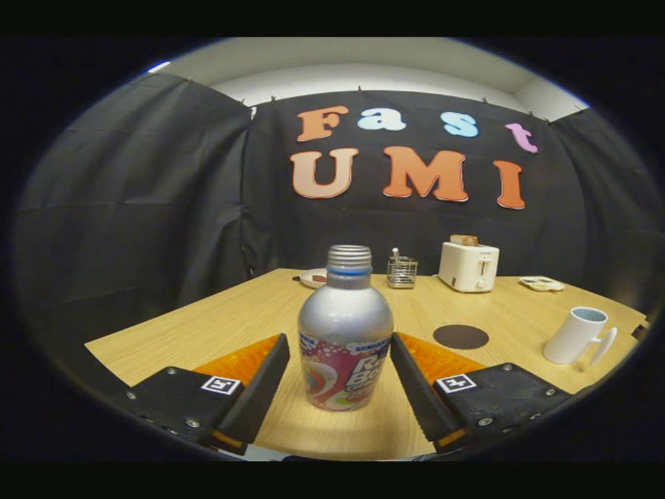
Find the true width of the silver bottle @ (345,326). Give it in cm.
6.0 cm
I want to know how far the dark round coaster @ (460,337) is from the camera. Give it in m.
0.305 m
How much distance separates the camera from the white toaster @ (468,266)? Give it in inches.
20.1 in
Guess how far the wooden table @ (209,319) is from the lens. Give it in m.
0.352 m
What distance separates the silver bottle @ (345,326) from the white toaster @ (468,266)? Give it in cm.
51.8 cm
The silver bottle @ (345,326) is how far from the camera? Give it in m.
0.124 m
